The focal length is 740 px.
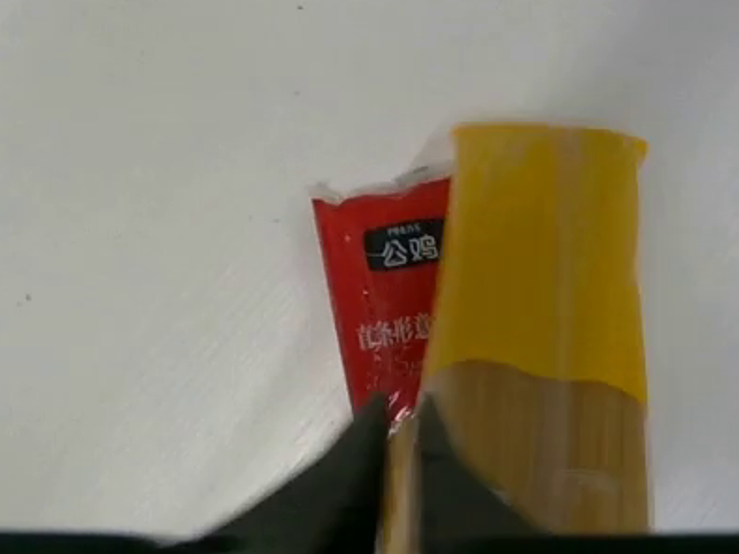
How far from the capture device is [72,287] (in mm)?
381

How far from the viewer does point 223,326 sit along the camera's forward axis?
1.219 feet

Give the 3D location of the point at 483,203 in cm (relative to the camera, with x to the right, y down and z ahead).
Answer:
(4.8, -3.0, 30.5)

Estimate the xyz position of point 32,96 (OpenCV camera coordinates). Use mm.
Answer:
(-170, -91, 391)

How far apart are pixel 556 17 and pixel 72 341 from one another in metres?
0.291

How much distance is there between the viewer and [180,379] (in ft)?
1.220

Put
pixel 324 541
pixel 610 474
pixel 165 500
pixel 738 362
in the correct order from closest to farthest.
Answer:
1. pixel 324 541
2. pixel 610 474
3. pixel 738 362
4. pixel 165 500

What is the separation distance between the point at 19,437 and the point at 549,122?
1.010ft

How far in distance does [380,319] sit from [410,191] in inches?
2.38

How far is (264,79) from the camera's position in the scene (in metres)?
0.379

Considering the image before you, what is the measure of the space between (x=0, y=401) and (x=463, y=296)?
0.251m

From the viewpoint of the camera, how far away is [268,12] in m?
0.382

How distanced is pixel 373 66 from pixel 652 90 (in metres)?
0.139

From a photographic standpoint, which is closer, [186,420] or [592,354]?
[592,354]

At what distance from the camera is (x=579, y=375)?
9.68 inches

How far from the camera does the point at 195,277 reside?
0.375 m

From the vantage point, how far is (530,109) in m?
0.365

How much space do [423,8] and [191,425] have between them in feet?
0.781

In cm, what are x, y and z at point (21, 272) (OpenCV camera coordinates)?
(-17.5, -0.2, 38.4)

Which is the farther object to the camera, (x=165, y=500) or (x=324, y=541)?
(x=165, y=500)

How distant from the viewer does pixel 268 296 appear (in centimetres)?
37.1

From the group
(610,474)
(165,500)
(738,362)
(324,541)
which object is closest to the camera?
(324,541)

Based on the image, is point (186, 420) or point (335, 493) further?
point (186, 420)
